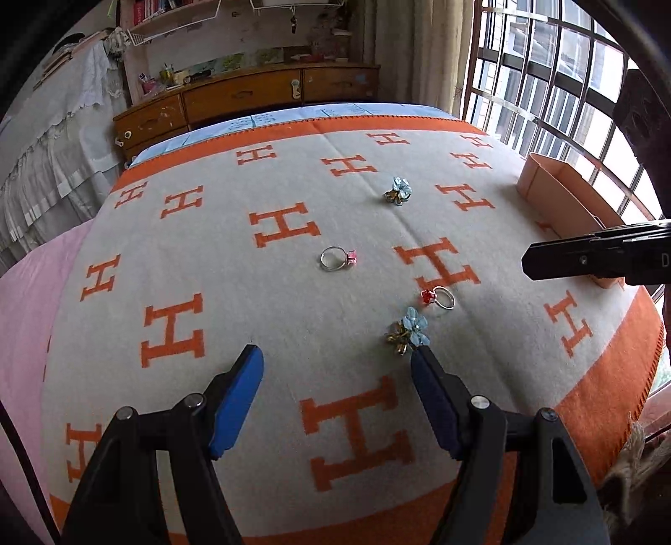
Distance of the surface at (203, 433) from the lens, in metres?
0.062 metres.
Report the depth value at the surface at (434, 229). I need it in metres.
0.183 metres.
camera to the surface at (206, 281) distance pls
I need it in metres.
0.153 metres.
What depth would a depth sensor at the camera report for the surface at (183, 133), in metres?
0.815 metres.
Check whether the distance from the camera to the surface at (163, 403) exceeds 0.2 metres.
Nope.
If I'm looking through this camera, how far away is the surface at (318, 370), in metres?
0.120 metres.
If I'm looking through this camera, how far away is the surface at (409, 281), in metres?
0.153 metres.
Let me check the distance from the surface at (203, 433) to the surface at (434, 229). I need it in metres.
0.189 metres.
